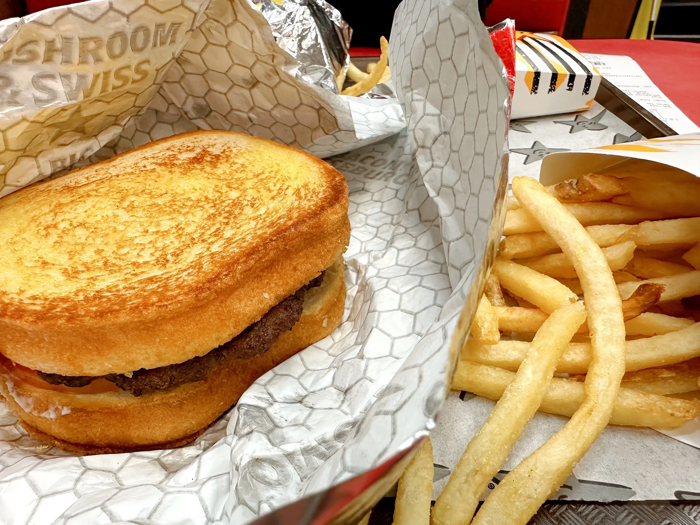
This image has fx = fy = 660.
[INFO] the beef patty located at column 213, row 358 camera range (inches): 8.5
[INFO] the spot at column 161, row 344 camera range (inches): 8.0
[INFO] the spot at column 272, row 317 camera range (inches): 8.8
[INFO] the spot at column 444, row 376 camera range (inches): 6.9
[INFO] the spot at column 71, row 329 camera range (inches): 7.8
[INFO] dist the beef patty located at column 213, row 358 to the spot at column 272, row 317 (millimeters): 24
